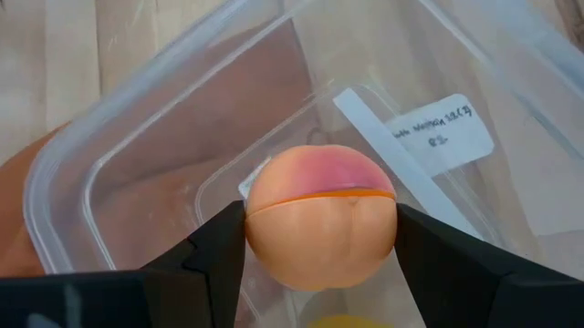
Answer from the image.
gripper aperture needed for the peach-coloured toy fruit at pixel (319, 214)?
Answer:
4.7 centimetres
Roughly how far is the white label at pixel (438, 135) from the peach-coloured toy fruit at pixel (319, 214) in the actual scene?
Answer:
10.2 centimetres
